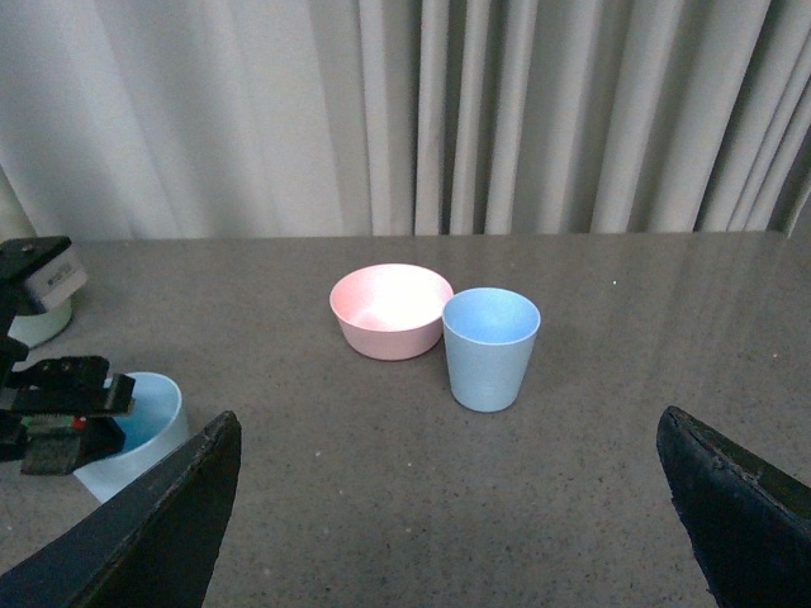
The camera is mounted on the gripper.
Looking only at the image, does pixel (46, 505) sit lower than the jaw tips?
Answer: Yes
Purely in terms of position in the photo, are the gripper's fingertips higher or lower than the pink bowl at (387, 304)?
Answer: Lower
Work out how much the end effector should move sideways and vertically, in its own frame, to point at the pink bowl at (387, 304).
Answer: 29 mm left, then 200 mm down
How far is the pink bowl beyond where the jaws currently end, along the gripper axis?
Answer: About 400 mm
